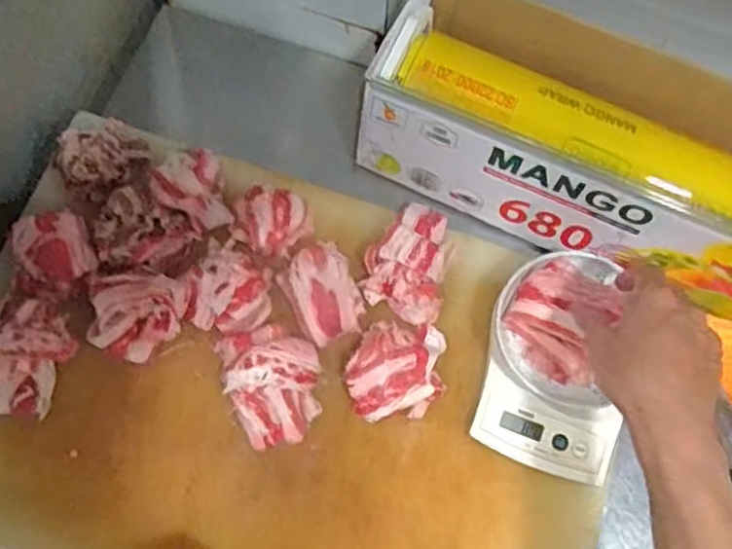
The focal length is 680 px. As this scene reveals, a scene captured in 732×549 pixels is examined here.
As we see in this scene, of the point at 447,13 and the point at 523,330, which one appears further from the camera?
the point at 447,13

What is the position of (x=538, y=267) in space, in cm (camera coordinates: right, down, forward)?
(15.0, -0.6, 58.8)

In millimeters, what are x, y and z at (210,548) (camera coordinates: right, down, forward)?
(-129, 228, 562)

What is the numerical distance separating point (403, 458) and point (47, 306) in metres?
0.349

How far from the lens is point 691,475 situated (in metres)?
0.379

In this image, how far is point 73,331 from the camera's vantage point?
613 millimetres

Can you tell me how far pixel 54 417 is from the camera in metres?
0.587

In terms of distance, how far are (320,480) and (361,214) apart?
250 millimetres

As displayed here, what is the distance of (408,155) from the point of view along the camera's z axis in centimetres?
63.1

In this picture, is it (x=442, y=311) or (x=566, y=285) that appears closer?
(x=566, y=285)

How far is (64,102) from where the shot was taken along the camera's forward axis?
2.269ft

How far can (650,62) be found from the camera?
0.605 meters

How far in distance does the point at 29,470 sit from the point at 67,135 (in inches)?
11.79

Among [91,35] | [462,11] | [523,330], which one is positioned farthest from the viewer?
[91,35]

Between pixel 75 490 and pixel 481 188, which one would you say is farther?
pixel 481 188

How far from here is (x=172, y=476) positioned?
57.5 cm

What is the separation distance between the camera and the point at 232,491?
57.7cm

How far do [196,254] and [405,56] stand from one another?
0.266 m

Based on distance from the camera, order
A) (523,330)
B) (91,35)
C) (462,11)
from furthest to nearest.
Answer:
(91,35), (462,11), (523,330)

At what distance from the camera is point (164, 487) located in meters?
0.572

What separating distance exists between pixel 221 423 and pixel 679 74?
50.9 centimetres

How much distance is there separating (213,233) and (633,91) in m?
0.413

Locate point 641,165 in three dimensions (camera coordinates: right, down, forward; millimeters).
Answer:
(241, -95, 589)
